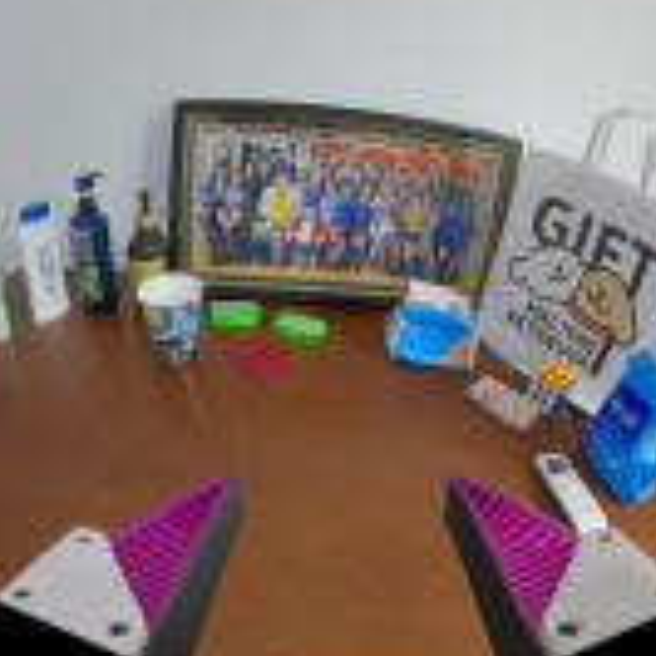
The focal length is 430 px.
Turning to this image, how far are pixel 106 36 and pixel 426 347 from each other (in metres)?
0.791

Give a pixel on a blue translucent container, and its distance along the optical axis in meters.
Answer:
(633, 431), 0.423 meters

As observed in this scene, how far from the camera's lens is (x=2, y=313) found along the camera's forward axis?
0.554 meters

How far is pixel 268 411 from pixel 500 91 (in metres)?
0.694

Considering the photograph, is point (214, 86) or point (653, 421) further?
point (214, 86)

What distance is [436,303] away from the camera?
62.4cm

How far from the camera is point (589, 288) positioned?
1.754 ft

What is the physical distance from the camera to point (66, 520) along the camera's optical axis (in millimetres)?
354

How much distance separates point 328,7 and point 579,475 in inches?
32.48

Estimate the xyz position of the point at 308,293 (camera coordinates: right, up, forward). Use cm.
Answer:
(-3.5, 6.1, 75.6)

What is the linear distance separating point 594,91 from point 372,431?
2.656ft

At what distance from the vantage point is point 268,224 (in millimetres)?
714

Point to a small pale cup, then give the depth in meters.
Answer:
(170, 318), 0.531 meters

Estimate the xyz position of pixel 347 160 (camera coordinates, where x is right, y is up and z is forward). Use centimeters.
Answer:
(3.1, 27.9, 68.1)

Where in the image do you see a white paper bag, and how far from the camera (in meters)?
(594, 278), 0.525 meters

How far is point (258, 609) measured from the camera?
31.9 centimetres

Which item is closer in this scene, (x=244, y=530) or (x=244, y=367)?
(x=244, y=530)

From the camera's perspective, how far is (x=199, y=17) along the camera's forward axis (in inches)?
22.55

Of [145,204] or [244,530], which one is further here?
[145,204]

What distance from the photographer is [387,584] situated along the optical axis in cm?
35.3
